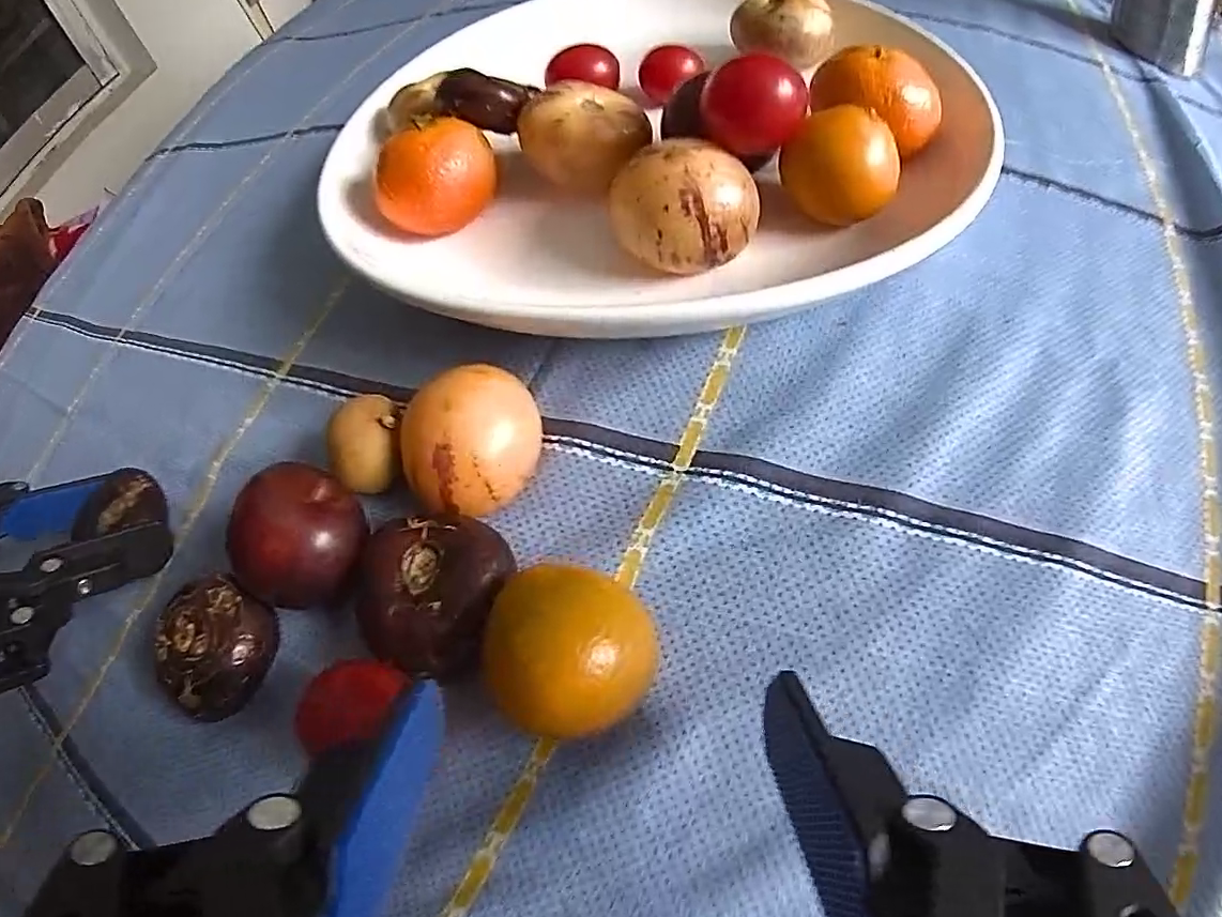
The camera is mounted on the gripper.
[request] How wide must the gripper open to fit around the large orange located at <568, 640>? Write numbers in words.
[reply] Four centimetres.
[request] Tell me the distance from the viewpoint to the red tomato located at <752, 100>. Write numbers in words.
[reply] Fifteen centimetres.
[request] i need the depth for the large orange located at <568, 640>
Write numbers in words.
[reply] Twelve centimetres.
